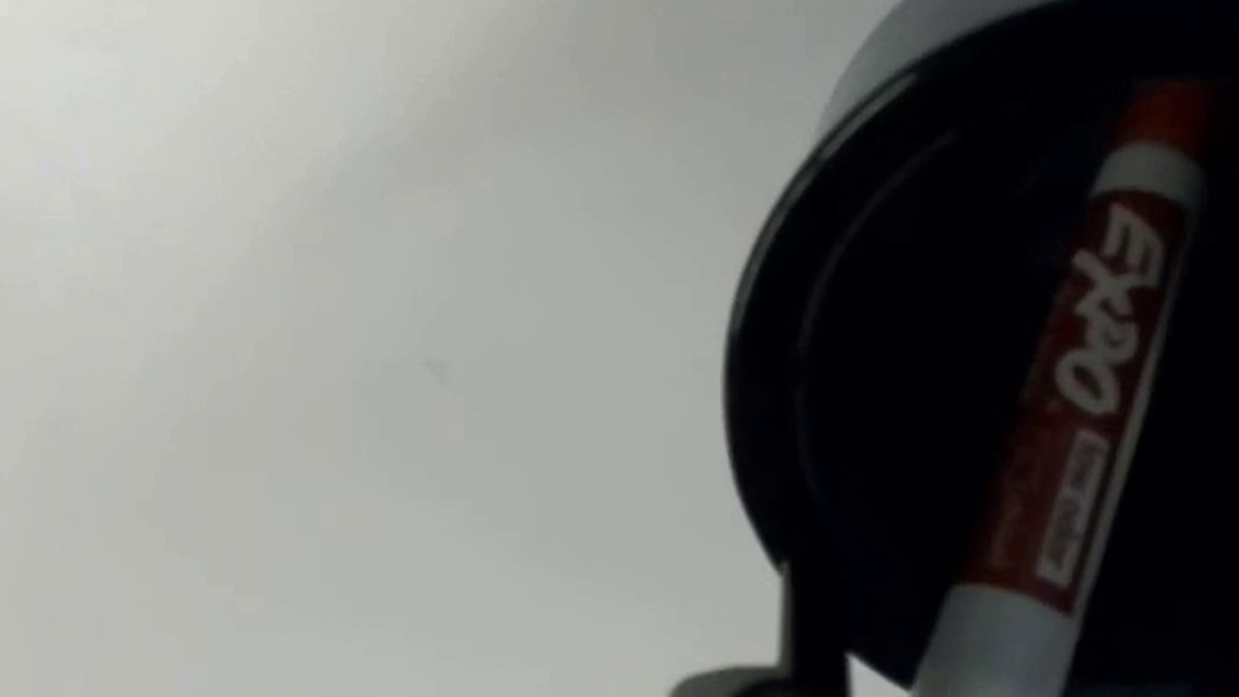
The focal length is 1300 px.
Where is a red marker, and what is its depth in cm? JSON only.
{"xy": [1076, 408], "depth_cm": 17.5}
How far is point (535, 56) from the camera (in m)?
0.234
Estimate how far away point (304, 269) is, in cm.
25.8
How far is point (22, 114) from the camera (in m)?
0.246
